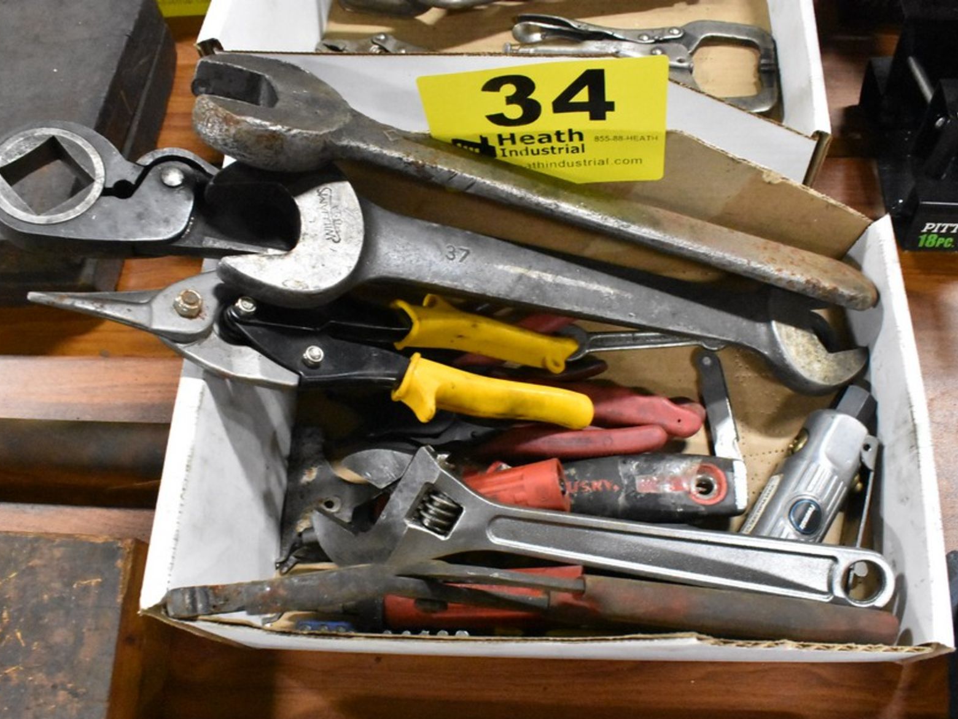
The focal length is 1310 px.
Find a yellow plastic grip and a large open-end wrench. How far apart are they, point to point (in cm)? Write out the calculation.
Yellow plastic grip: at (489, 395), depth ~ 68.7 cm
Large open-end wrench: at (330, 132), depth ~ 65.9 cm
Gap across the image ~ 15.5 cm
Depth gap = 68.7 - 65.9 = 2.8 cm
Total distance = sqrt(gap across the image**2 + depth gap**2) = sqrt(15.5**2 + 2.8**2) = 15.8 cm
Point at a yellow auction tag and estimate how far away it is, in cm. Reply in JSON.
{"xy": [558, 115], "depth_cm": 68.1}
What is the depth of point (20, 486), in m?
0.799
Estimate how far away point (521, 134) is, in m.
0.692
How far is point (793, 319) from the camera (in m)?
0.739
